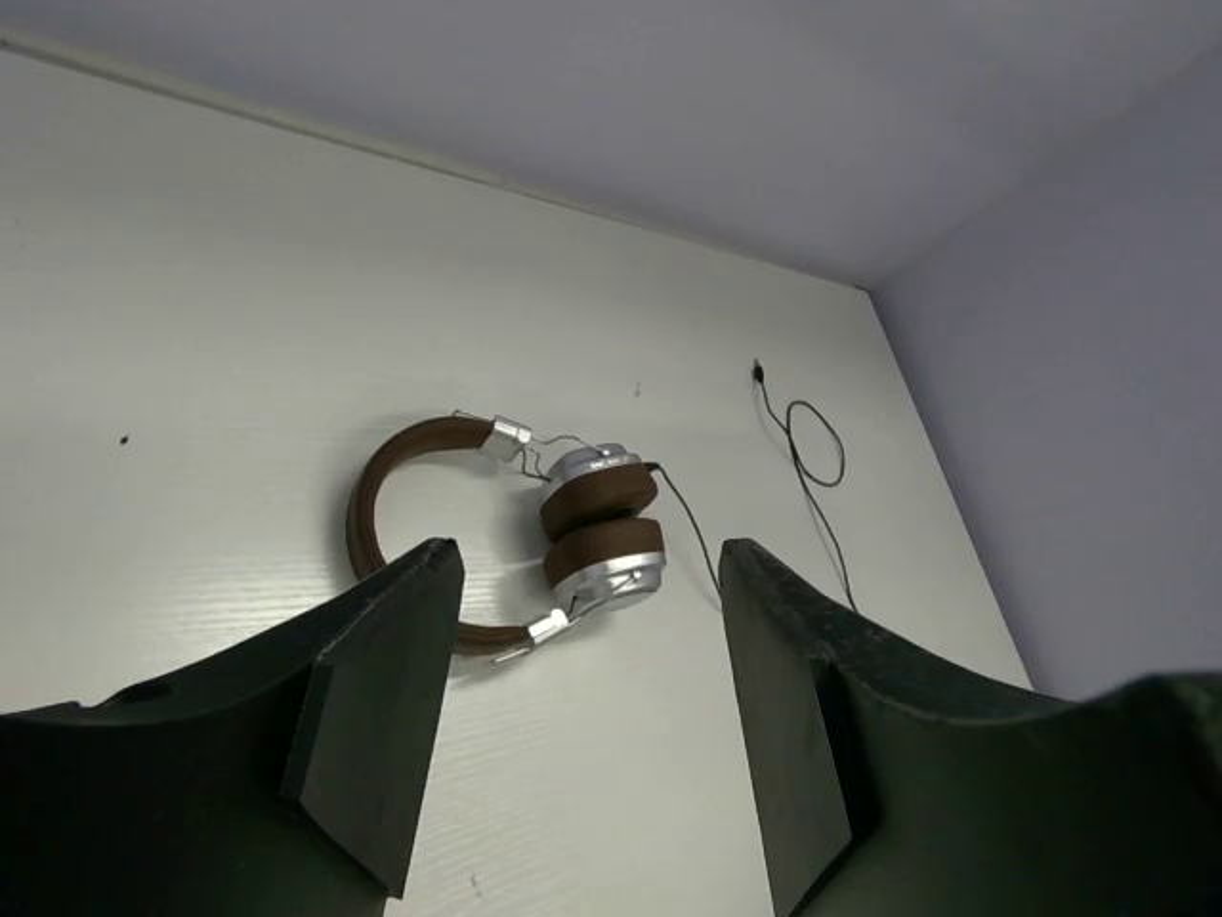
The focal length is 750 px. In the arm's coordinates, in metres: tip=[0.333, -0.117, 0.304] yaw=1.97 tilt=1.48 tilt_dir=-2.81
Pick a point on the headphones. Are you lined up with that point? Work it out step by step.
Headphones: pixel (604, 562)
Spot straight below the gripper: (261, 777)
Gap right in the picture ≈ 0.153 m
Gap up in the picture ≈ 0.129 m
Picture right, in the arm's axes = (cos(yaw), sin(yaw)) = (cos(1.97), sin(1.97)) = (-0.389, 0.921)
Picture up, in the arm's axes = (-sin(yaw), cos(yaw)) = (-0.921, -0.389)
Move = gap right * picture right + gap up * picture up = 0.153 * (-0.389, 0.921) + 0.129 * (-0.921, -0.389) = (-0.178, 0.091) m
New position = tip + move = (0.333, -0.117) + (-0.178, 0.091) = (0.155, -0.026) m
Length of the move = sqrt((-0.178)^2 + 0.091^2) = 0.200 m
Lined up (within 0.02 m)? 0.200 >= 0.02, so no
